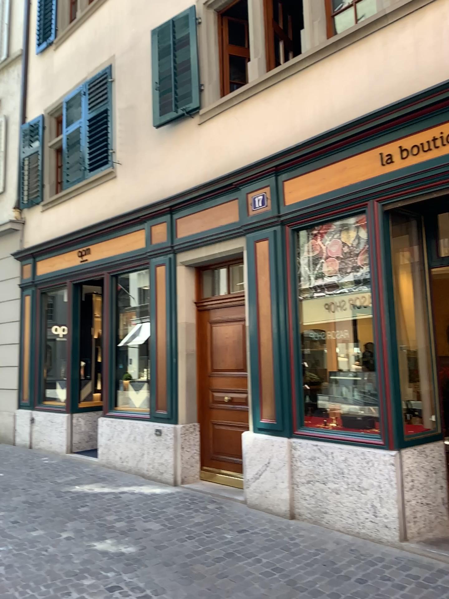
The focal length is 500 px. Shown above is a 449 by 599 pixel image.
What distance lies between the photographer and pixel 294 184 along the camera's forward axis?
4.88m

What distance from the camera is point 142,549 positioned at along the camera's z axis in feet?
13.0

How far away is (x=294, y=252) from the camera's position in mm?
4996

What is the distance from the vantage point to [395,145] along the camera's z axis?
164 inches

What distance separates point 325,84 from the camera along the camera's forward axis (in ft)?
15.4

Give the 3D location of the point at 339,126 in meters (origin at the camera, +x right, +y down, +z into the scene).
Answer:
(1.03, -1.55, 4.52)

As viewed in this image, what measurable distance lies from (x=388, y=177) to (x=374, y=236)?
496mm

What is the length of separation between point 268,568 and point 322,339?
83.5 inches

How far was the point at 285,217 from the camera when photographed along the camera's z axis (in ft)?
16.3

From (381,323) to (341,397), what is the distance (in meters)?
0.99

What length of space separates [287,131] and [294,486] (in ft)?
11.2

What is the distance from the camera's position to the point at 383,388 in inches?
163

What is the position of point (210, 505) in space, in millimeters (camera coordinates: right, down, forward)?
(-149, 2073, 4988)

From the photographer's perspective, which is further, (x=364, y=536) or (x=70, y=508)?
(x=70, y=508)

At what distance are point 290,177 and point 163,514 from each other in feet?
11.4

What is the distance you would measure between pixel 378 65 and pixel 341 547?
4012 millimetres

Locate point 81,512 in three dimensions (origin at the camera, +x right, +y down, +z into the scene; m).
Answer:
(-1.38, 2.06, 4.79)

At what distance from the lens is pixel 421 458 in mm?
4246

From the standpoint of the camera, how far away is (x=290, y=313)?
495 cm
